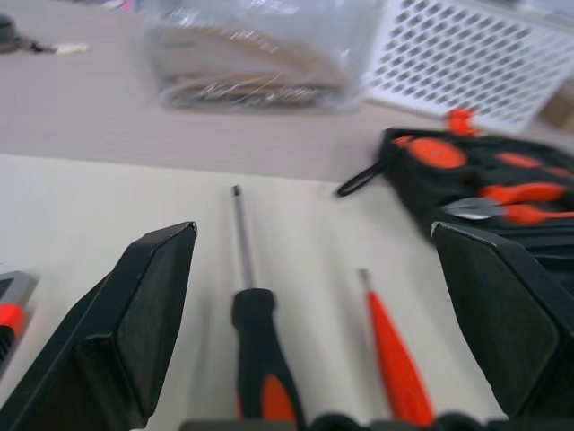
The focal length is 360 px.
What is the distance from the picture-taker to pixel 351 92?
433mm

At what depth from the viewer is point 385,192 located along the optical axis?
305 millimetres

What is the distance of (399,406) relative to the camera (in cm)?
15.2

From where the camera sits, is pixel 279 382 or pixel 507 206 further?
pixel 507 206

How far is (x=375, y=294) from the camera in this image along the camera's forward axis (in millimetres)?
201

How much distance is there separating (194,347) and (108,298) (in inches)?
4.15

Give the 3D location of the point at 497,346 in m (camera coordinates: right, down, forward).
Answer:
(0.044, 0.026, 0.073)

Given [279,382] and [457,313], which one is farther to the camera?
[279,382]

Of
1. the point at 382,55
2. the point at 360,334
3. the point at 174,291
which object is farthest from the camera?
the point at 382,55

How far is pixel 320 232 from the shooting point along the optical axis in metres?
0.240

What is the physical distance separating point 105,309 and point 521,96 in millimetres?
521

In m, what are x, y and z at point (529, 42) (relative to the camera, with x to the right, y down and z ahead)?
(0.275, -0.201, 0.398)

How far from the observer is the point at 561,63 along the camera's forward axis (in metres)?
0.412

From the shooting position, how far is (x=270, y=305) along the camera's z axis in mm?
180

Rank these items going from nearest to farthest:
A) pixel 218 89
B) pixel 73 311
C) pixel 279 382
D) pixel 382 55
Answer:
1. pixel 73 311
2. pixel 279 382
3. pixel 218 89
4. pixel 382 55

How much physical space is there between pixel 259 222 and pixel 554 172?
284 millimetres

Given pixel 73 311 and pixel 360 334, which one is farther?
pixel 360 334

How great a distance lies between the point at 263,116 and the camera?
36.9 cm

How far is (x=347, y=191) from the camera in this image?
27.8 centimetres

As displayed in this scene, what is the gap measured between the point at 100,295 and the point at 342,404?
126 millimetres

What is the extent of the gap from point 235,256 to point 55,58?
1.064 feet

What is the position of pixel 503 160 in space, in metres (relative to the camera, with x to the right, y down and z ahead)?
(0.201, -0.055, 0.327)

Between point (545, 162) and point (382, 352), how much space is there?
0.935 ft
